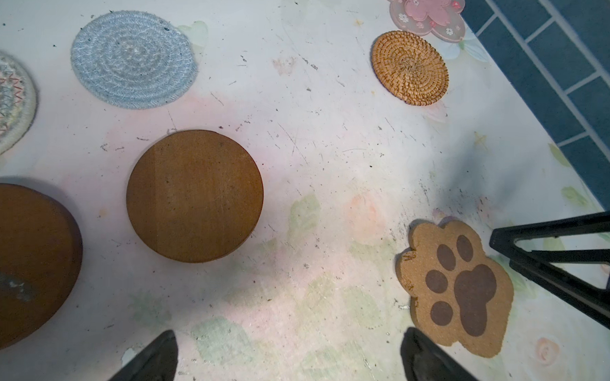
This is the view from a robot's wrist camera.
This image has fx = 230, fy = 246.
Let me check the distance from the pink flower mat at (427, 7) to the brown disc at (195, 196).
41 cm.

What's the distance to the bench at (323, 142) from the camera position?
24 cm.

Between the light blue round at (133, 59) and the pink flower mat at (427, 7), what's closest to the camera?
The light blue round.

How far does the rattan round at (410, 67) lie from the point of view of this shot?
31 cm.

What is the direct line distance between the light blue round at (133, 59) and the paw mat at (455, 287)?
37 cm.

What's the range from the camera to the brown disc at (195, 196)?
18 cm.

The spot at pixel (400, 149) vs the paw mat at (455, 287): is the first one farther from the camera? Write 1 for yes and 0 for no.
1

